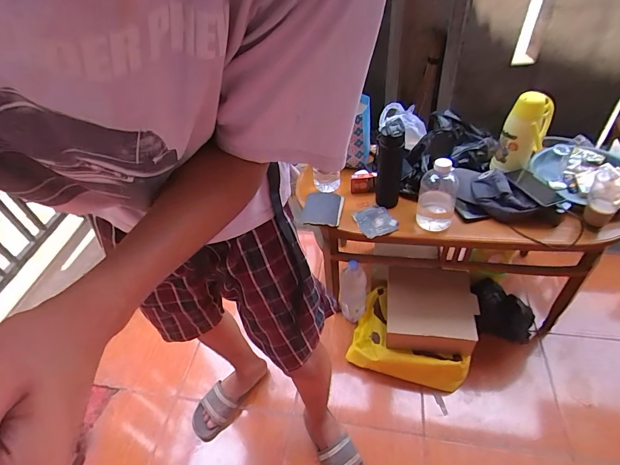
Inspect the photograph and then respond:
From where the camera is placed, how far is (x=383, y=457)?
3.587 ft

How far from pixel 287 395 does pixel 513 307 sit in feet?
2.734

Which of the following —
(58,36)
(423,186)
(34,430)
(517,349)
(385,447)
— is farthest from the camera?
(517,349)

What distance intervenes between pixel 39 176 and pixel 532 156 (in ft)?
4.210

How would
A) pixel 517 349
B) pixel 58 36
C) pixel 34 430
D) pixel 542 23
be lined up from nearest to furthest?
pixel 34 430 → pixel 58 36 → pixel 517 349 → pixel 542 23

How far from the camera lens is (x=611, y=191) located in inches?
40.83

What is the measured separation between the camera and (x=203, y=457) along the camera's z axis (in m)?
1.122

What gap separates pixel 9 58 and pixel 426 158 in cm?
97.6

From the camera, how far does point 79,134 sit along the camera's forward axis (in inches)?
10.17

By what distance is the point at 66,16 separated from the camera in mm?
176

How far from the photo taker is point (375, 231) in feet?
3.354

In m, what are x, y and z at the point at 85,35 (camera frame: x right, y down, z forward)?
(-0.115, -0.100, 0.187)

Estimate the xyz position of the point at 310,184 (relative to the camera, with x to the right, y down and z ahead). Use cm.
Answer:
(0.0, -15.8, 119.6)

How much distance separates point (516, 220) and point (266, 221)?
781 millimetres

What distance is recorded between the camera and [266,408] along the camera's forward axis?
1.239 m

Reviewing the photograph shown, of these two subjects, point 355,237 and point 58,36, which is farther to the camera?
point 355,237

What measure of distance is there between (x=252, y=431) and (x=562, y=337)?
1.146 m

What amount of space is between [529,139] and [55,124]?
1.181 meters

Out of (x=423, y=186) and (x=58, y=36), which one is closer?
(x=58, y=36)

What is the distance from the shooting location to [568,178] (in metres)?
1.167

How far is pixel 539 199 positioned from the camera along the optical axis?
1.012 metres

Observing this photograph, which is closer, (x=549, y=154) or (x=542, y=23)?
(x=549, y=154)

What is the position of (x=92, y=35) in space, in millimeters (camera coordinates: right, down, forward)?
(-111, -101, 188)
